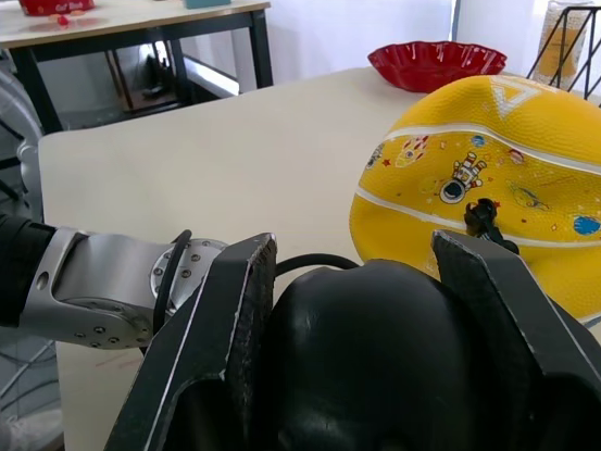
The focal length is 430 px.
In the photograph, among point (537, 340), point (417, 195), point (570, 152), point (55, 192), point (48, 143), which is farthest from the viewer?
point (48, 143)

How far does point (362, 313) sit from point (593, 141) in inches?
7.96

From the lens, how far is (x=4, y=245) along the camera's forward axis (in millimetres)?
217

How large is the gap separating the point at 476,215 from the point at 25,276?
0.791ft

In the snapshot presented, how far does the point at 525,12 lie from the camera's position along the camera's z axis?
769 millimetres

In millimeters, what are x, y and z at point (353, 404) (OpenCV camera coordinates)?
(8, 25, 61)

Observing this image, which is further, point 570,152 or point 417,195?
point 417,195

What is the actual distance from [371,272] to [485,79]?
20.2cm

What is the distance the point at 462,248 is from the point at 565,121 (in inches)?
7.03

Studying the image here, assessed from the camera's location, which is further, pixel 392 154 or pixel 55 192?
pixel 55 192

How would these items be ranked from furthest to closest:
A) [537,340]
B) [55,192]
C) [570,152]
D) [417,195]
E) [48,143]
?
[48,143], [55,192], [417,195], [570,152], [537,340]

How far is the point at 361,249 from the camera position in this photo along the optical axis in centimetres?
27.1

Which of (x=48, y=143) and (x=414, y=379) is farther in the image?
(x=48, y=143)

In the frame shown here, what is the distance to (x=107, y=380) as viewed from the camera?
28.3 cm

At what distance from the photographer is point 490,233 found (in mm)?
231

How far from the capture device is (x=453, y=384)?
0.062 meters

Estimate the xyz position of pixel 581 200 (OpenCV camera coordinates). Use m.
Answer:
(0.147, -0.013, 0.215)

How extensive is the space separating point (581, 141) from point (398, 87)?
1.784ft

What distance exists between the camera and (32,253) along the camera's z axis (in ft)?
0.725

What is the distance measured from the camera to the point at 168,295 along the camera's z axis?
0.733 ft

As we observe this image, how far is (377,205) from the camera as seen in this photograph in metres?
0.269

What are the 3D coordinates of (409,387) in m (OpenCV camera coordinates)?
(0.016, 0.023, 0.061)
